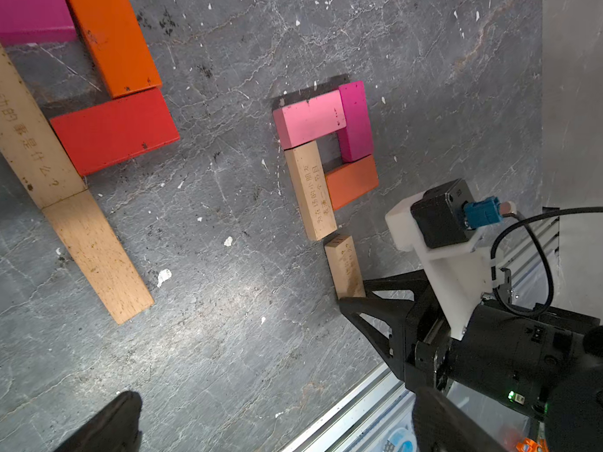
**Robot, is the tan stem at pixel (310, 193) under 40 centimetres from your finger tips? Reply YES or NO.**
YES

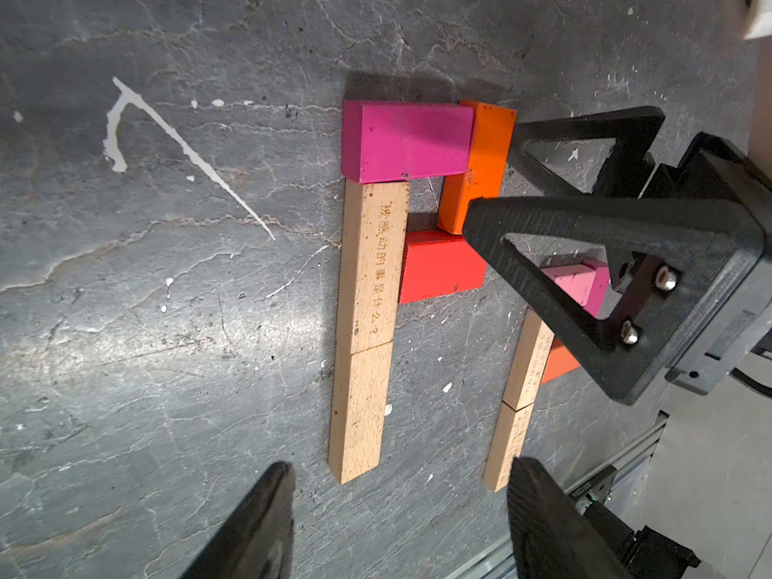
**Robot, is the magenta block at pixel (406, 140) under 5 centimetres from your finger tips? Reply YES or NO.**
NO

